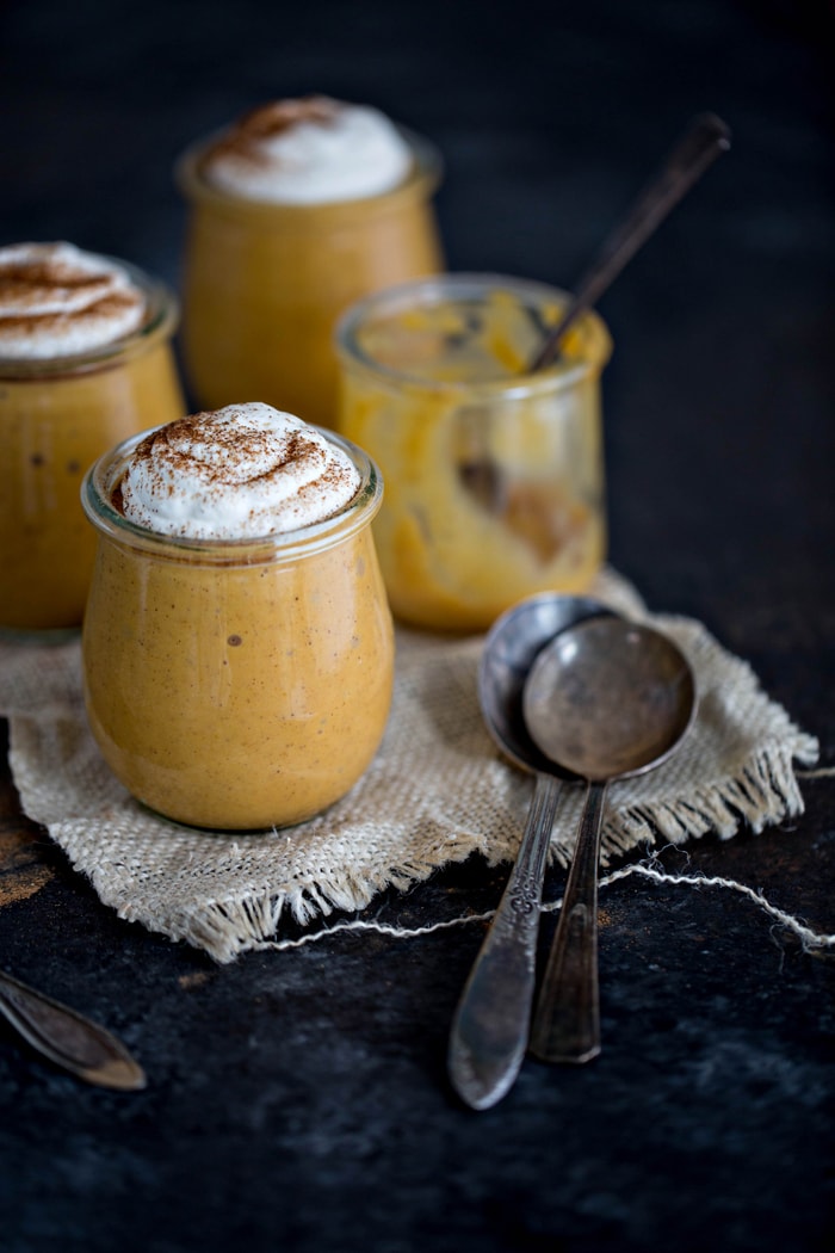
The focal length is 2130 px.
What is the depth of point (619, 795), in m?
0.508
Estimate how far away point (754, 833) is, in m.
0.503
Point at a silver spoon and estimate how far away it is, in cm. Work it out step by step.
Pixel: (520, 901)
Endpoints: (486, 1108), (538, 597)
Size in pixels = sqrt((538 - 486)^2 + (1108 - 597)^2) = 514 px
Physical size: about 11.0 cm
Depth = focal length * physical size / size in pixels = 2130 * 11.0 / 514 = 45.6 cm
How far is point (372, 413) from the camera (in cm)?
56.4
